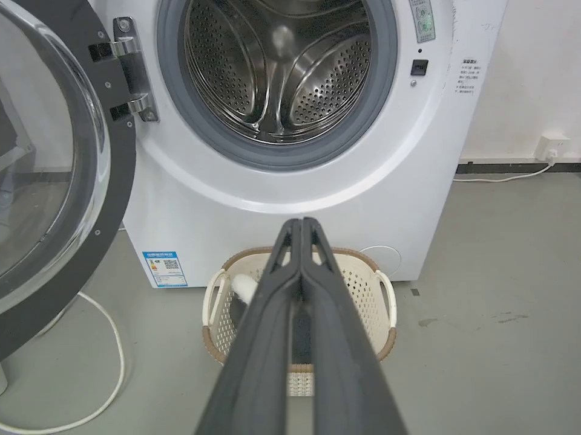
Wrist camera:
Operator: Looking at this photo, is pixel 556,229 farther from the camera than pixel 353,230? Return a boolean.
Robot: true
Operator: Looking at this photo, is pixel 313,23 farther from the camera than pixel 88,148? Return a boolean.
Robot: true
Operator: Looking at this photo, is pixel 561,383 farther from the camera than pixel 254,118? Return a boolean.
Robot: false
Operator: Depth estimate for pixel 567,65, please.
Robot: 84.4 cm
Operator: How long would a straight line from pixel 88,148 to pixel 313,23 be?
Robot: 59.7 cm
